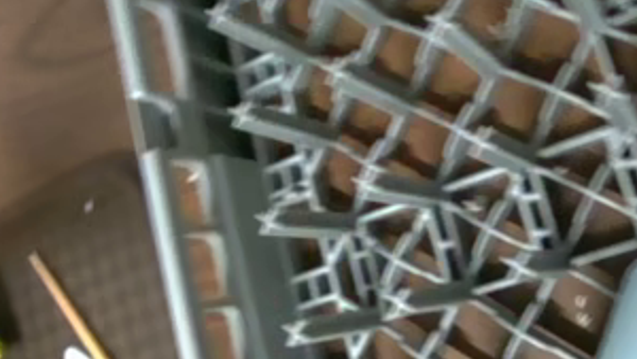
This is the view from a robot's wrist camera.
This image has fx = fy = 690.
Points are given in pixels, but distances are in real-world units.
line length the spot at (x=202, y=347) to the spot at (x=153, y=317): 148 mm.
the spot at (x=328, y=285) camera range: 397 mm.
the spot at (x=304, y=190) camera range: 406 mm.
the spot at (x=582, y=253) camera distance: 324 mm.
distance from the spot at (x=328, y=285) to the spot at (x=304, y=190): 57 mm.
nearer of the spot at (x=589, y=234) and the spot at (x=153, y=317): The spot at (x=589, y=234).
